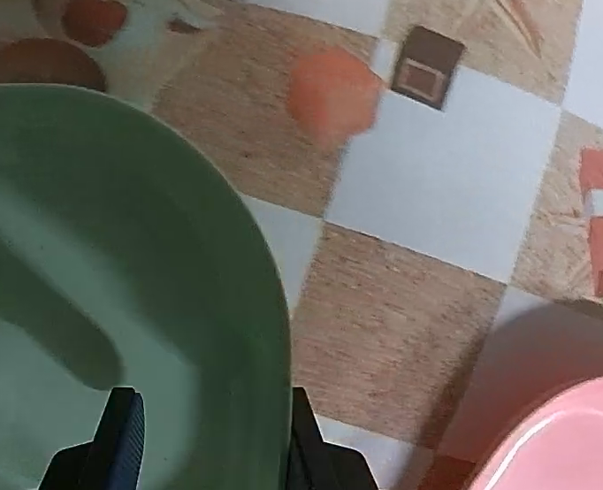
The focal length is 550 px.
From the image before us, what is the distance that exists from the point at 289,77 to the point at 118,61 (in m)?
0.051

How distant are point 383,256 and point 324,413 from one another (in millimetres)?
48

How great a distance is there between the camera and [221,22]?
5.70 inches

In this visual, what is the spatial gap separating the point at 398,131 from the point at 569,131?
5.0cm

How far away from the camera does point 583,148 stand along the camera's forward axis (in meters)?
0.138

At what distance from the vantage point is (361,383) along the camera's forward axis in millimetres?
152

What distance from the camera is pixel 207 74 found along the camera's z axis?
0.147 meters

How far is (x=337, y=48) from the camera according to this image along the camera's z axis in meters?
0.142

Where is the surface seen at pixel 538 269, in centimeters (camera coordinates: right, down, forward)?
(6.7, 0.6, 14.3)

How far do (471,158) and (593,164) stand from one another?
0.123 feet

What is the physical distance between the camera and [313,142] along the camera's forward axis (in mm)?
146

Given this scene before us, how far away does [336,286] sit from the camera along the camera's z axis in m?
0.149

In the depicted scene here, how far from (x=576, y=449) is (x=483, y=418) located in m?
0.034

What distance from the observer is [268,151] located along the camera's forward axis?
0.147 metres

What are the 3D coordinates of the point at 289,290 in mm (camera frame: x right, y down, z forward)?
(-3, 13, 151)

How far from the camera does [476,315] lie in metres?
0.146

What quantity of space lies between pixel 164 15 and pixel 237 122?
0.130ft

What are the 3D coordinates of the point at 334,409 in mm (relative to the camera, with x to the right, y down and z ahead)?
(11, 47, 153)
